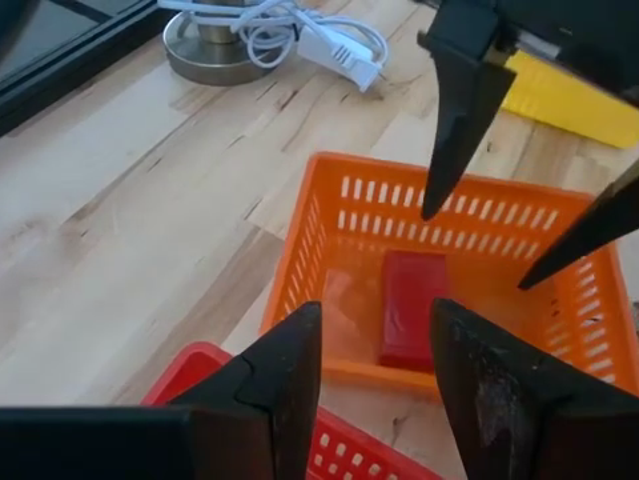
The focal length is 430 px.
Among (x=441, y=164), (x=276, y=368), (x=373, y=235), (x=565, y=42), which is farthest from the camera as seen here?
(x=373, y=235)

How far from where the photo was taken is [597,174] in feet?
0.99

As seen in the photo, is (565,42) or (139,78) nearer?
(565,42)

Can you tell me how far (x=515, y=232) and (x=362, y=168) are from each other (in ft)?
0.31

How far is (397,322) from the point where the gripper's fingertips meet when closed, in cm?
11.3

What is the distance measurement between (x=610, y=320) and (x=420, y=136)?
7.38 inches

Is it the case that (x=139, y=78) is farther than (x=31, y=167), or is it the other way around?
(x=139, y=78)

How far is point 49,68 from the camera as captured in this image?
1.096ft

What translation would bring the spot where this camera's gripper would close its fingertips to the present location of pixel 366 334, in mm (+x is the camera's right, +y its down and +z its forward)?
(10, 30, 122)

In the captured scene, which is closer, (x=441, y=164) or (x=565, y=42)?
(x=565, y=42)

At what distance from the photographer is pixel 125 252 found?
262 millimetres

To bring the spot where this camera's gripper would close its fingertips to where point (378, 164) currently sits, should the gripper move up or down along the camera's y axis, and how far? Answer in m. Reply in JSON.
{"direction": "up", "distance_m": 0.060}

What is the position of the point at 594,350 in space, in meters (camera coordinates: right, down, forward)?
(0.125, 0.050, 0.187)

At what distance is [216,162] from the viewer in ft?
1.00

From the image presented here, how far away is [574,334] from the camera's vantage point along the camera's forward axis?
204 millimetres

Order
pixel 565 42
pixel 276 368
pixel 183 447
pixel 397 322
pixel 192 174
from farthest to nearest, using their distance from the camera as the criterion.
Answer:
pixel 192 174, pixel 397 322, pixel 565 42, pixel 276 368, pixel 183 447

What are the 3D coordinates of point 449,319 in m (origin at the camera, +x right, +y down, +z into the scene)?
(0.028, 0.017, 0.091)

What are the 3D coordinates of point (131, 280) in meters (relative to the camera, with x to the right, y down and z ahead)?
(-0.107, 0.023, 0.251)

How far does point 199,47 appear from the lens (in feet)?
1.16

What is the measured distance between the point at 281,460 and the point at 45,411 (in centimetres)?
3.7

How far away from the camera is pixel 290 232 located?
0.655 feet

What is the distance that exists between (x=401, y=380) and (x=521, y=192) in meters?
0.12

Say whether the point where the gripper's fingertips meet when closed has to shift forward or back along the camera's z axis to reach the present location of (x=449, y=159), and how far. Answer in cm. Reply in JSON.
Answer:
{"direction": "forward", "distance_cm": 7.2}

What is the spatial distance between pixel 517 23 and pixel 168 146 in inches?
9.57

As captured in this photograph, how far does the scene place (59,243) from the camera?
26.5cm

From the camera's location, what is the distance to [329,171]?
0.758ft

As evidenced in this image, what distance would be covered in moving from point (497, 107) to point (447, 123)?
31 mm
